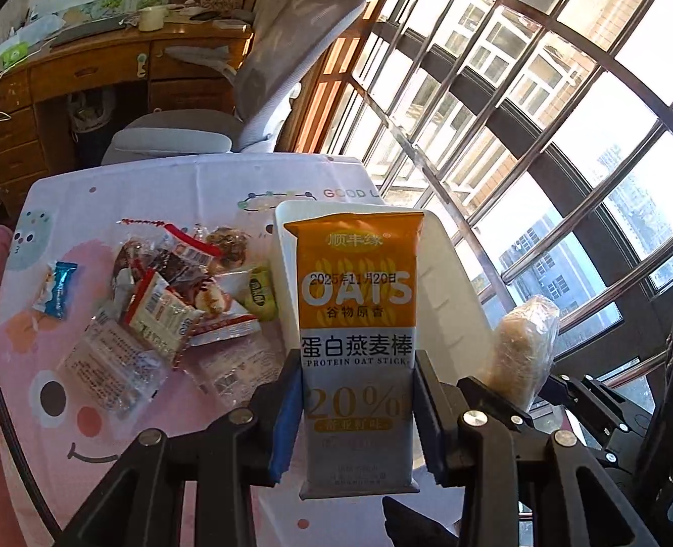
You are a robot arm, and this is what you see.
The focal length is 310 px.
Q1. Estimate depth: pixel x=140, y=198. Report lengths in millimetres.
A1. 396 millimetres.

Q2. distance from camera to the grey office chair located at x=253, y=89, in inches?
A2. 28.5 inches.

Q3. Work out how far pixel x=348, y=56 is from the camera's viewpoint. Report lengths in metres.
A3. 0.726 metres.

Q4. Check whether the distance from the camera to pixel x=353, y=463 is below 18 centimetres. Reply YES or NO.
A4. YES.

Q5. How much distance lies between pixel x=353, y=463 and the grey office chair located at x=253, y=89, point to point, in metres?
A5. 0.879 metres.

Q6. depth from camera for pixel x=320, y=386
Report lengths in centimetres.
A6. 10.1 centimetres.

